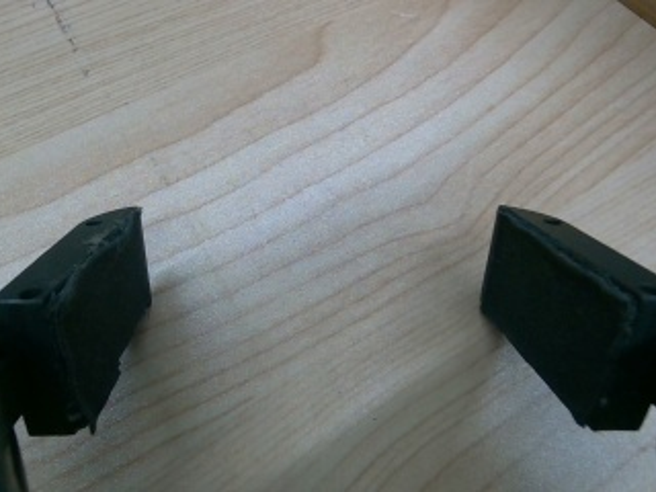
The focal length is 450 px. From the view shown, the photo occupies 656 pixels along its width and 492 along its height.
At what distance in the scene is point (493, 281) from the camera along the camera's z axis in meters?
0.093

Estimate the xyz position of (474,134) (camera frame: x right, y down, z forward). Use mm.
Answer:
(40, -31, 126)

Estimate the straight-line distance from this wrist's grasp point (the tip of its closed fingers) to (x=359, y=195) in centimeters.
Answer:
1.7

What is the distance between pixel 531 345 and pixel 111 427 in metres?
0.082

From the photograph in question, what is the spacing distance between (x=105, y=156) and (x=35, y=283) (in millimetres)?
63

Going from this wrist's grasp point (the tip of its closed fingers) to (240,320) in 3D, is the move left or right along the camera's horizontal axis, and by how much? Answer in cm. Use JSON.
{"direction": "left", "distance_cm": 1.9}

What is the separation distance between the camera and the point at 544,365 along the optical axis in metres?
0.078

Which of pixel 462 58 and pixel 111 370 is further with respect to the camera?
pixel 462 58

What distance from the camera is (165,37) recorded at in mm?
131

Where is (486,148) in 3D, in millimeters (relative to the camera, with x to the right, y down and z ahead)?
(43, -26, 124)

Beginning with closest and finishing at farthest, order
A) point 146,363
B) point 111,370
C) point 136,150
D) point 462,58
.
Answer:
point 111,370
point 146,363
point 136,150
point 462,58

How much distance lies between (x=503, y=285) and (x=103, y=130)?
10.5 centimetres

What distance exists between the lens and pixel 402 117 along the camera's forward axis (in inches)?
4.96

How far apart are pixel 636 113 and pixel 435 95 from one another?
0.187ft

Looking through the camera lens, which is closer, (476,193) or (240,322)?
(240,322)

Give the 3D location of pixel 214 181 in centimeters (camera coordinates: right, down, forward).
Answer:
(-2.9, -1.7, 11.2)

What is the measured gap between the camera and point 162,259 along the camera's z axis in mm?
102

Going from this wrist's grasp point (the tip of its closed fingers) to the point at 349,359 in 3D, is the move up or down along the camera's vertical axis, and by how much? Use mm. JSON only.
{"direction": "down", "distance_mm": 22}

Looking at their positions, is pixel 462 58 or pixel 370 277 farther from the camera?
pixel 462 58

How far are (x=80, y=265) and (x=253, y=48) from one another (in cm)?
9.5

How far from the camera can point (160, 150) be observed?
11.4cm

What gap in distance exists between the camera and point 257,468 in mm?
86

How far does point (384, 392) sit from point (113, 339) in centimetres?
5.5

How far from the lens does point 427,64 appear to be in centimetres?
13.6

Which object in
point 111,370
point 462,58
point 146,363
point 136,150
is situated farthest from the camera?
point 462,58

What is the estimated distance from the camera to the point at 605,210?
11.9 cm

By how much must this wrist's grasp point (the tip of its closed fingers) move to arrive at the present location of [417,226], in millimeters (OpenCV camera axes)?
(22, -7, 0)
